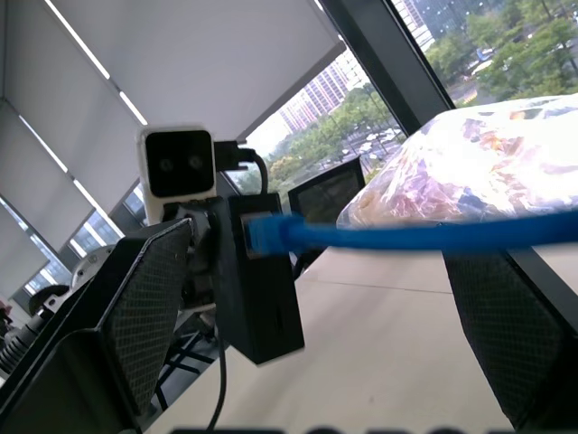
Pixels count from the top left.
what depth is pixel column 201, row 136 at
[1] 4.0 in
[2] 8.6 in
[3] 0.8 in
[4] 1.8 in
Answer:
2
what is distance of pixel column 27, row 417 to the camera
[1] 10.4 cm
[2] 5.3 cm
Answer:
2
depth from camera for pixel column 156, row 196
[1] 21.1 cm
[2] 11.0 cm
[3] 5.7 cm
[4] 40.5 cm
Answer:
1
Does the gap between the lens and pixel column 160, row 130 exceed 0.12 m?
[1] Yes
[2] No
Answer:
1
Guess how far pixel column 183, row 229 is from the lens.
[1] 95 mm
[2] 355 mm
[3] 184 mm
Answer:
1
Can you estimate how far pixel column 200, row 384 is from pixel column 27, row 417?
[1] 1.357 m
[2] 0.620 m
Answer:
2
